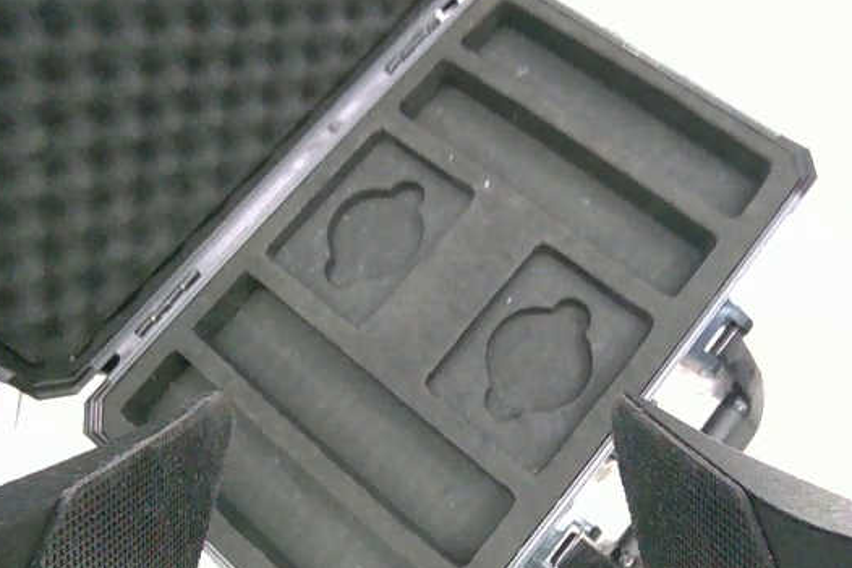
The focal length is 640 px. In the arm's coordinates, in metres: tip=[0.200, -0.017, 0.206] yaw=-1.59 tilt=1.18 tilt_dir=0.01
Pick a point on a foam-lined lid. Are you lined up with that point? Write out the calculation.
Foam-lined lid: at (117, 75)
Spot straight below the gripper: (458, 463)
Gap right in the image: about -0.153 m
Gap up in the image: about 0.170 m
Image right, in the arm's axes = (cos(yaw), sin(yaw)) = (cos(-1.59), sin(-1.59)) = (-0.019, -1.000)
Image up, in the arm's axes = (-sin(yaw), cos(yaw)) = (1.000, -0.019)
Move = gap right * image right + gap up * image up = -0.153 * (-0.019, -1.000) + 0.170 * (1.000, -0.019) = (0.173, 0.150) m
Goal = tip + move = (0.200, -0.017) + (0.173, 0.150) = (0.373, 0.133) m
Distance to move = sqrt(0.173^2 + 0.150^2) = 0.229 m
Lined up (within 0.02 m)? 0.229 >= 0.02, so no
